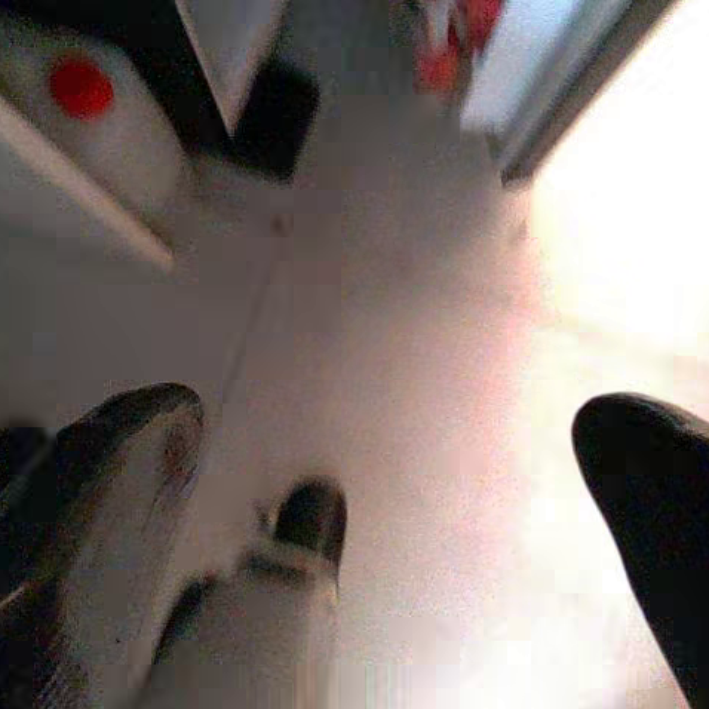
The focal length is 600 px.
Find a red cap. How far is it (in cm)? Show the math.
Pixel: (91, 98)
Edge pixels: (58, 106), (100, 68)
Size in pixels = sqrt((100 - 58)^2 + (106 - 68)^2) = 57 px
Actual size ≈ 4.0 cm
Distance from the camera = focal length * actual size / size in pixels = 600 * 4.0 / 57 = 42.1 cm
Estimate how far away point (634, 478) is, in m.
0.087
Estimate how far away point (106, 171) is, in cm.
46.7
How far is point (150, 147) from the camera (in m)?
0.508
